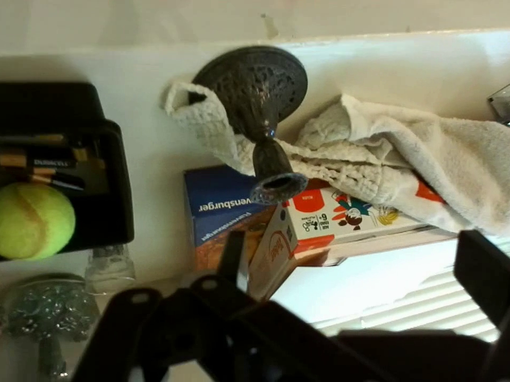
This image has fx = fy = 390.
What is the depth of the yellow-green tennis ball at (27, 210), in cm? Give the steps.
Actual size ≈ 5.7 cm
Edges: (27, 182), (27, 259)
Size in the image = 259 − 182 = 77 px
Distance = focal length × actual size / size in the image = 390 × 5.7 / 77 = 28.9 cm
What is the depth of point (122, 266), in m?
0.417
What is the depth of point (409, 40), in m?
0.297
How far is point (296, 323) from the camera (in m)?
0.090
